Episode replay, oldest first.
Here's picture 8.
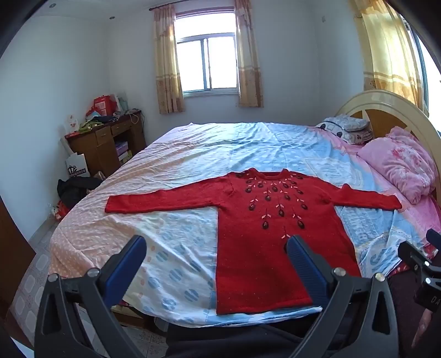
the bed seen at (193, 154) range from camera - 0.84 meters
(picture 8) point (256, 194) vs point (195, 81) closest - Point (256, 194)
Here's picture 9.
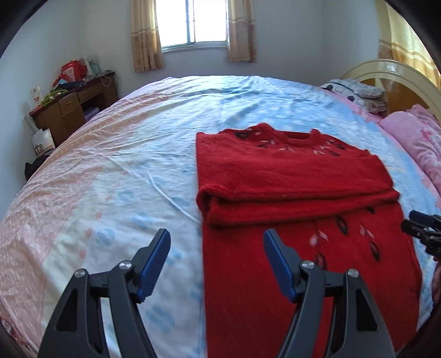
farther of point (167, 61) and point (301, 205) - Point (167, 61)
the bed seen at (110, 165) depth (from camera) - 0.28 meters
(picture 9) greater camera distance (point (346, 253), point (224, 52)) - Point (224, 52)
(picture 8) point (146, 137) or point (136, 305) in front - Point (136, 305)
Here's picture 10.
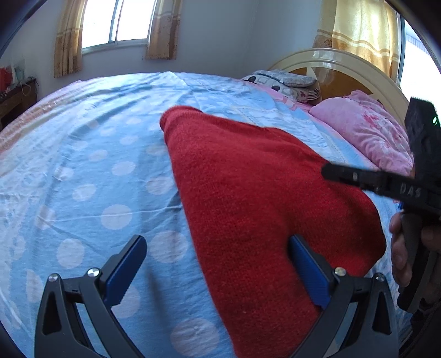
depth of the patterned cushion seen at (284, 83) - 0.92 meters
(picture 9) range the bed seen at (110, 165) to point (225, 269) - 0.28 meters
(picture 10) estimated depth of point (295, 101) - 0.85 meters
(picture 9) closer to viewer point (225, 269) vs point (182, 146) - Point (225, 269)
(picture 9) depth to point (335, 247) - 0.15 meters
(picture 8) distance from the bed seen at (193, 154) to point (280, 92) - 1.90 meters
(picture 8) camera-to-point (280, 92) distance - 1.94 meters
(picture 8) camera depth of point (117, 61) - 1.81 meters
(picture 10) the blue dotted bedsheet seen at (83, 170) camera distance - 0.16 meters
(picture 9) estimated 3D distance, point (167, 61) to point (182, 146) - 2.02 meters
